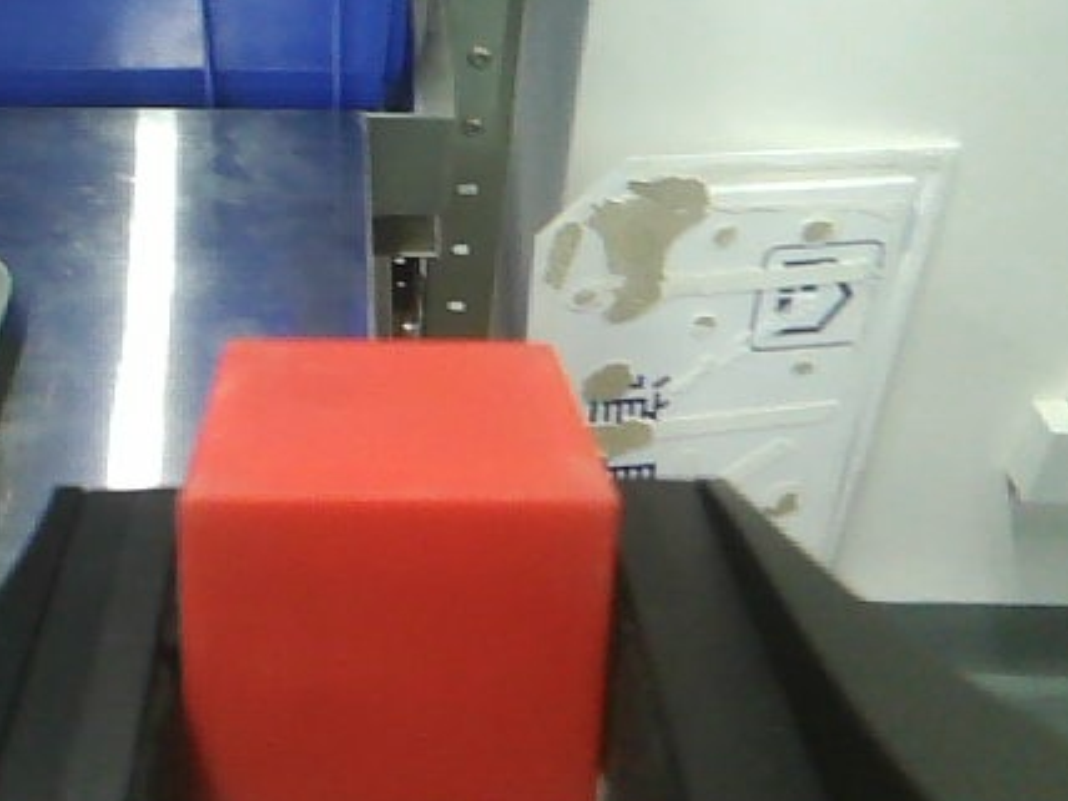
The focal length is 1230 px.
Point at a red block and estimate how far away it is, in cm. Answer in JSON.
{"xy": [400, 505], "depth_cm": 8.6}
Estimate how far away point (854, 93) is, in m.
0.87
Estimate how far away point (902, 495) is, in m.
1.11
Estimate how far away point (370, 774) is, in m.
0.09
